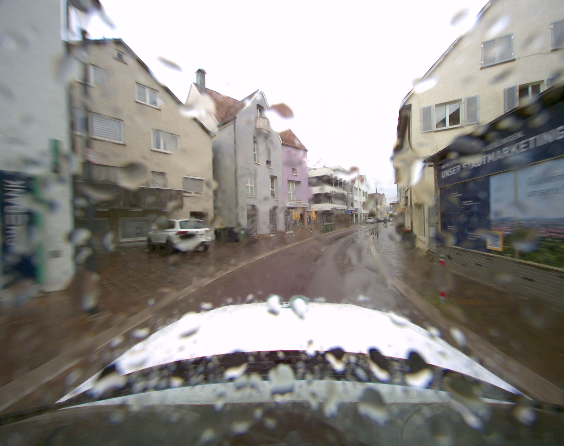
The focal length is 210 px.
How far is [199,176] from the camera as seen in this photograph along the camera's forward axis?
15881 millimetres

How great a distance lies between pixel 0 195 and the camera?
4033 millimetres

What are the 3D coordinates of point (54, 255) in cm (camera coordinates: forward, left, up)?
(460, 504, -73)

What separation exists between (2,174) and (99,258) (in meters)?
2.69

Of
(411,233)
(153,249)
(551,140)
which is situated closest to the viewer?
(551,140)

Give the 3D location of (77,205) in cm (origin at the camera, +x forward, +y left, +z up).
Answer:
(487, 482, 38)

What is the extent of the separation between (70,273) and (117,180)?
971cm

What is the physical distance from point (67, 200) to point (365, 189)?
7345cm

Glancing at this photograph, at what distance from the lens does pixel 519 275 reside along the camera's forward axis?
4.14 metres

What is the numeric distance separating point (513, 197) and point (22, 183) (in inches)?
383

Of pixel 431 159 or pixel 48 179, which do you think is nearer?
pixel 48 179

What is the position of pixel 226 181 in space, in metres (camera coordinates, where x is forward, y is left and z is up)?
(16.80, 4.74, 3.18)

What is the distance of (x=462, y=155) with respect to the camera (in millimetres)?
5695

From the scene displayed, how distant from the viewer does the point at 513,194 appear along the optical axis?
4213mm

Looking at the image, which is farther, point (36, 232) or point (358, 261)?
point (358, 261)

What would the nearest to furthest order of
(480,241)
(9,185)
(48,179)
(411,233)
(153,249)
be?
(9,185) < (48,179) < (480,241) < (153,249) < (411,233)

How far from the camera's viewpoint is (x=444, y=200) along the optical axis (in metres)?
6.62

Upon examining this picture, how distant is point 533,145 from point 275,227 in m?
17.6

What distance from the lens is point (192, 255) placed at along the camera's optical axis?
370 inches

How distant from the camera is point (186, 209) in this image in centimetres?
1514

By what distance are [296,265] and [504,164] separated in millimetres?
5789

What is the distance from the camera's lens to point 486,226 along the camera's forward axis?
5012mm

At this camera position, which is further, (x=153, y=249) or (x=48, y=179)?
(x=153, y=249)
